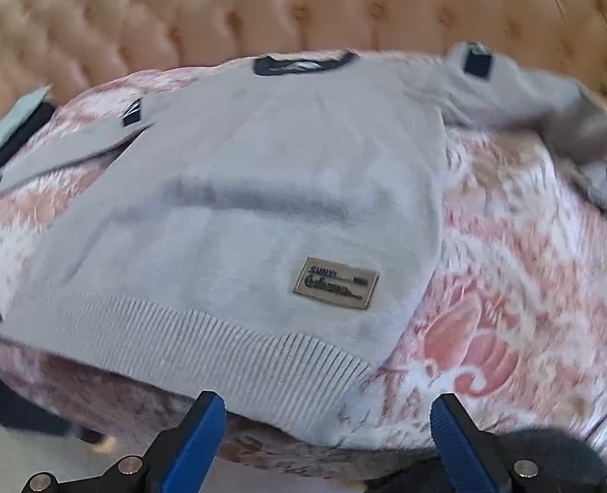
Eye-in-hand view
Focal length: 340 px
need distance pixel <223, 111> to pixel <454, 460>
[centimeters] Just the number.
37.0
In this photo, does pixel <306, 240> lie less than 50 cm from the point the shot was taken from?
Yes
Checking: how far is pixel <438, 212> from my camera right now? [centimeters] Just the number.
22.6
Let me know the depth of pixel <244, 319>. [centimeters] Just the number.
18.5
Check the photo: how much farther is pixel <596, 283> than pixel <463, 457>? [centimeters] Just the number.
12.9
Find the depth of pixel <454, 460>. [centimeters] Just the number.
7.4
For this image, determine the depth of pixel <223, 111>. [centimeters] Just the number.
35.3
